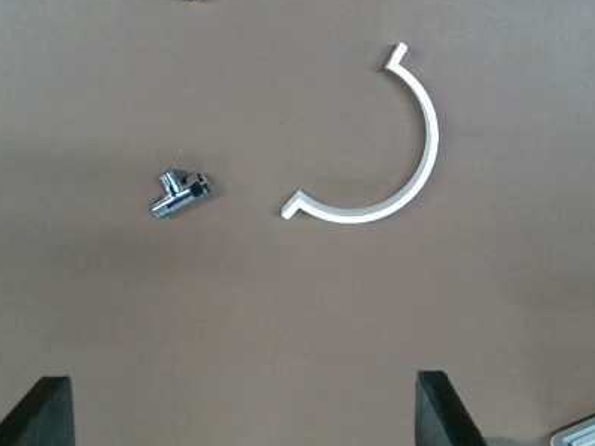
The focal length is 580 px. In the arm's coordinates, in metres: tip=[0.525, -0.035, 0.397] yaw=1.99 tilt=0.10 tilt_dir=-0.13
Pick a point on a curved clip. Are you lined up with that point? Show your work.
Curved clip: pixel (301, 201)
Going straight down, the gripper lands at: (295, 158)
Error right in the image ≈ 0.005 m
Error up in the image ≈ -0.038 m
Image right, in the arm's axes = (cos(yaw), sin(yaw)) = (cos(1.99), sin(1.99)) = (-0.407, 0.913)
Image up, in the arm's axes = (-sin(yaw), cos(yaw)) = (-0.913, -0.407)
Move = error right · image right + error up · image up = 0.005 · (-0.407, 0.913) + (-0.038) · (-0.913, -0.407) = (0.033, 0.020) m
Goal = tip + move = (0.525, -0.035) + (0.033, 0.020) = (0.558, -0.015) m
Distance to move = √(0.033² + 0.020²) = 0.039 m
Lined up (within 0.02 m)? 0.039 ≥ 0.02, so no
